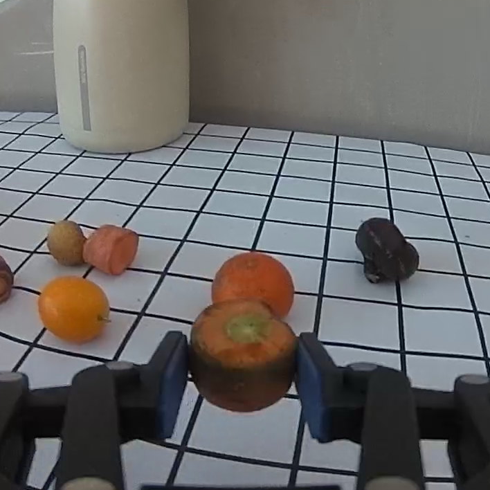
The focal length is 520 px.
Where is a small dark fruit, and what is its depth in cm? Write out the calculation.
Position in the image: (391, 256)
Opposite edges: (378, 218), (396, 280)
Span in pixels = √((396 - 378)² + (280 - 218)²) = 65 px
Actual span ≈ 3.8 cm
Distance = focal length × actual span / span in pixels = 520 × 3.8 / 65 = 30.4 cm
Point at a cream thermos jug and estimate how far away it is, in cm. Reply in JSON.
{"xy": [122, 12], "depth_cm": 41.0}
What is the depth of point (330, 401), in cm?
9.7
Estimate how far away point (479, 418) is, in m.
0.073
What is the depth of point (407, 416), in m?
0.076
